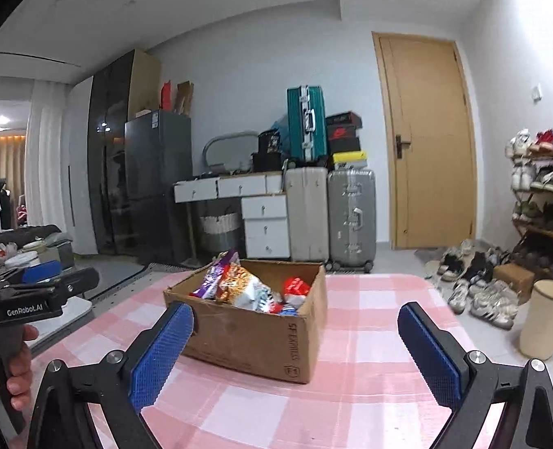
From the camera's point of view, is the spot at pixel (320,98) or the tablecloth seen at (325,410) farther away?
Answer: the spot at pixel (320,98)
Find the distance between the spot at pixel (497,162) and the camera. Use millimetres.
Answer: approximately 1770 mm
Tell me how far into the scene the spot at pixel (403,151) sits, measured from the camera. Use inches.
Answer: approximately 91.6 in
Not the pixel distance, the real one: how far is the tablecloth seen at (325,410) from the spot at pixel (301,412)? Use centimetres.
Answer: approximately 3.0 cm
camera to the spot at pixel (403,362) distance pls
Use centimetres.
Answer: approximately 30.2 cm
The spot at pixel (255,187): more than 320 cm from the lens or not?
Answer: no
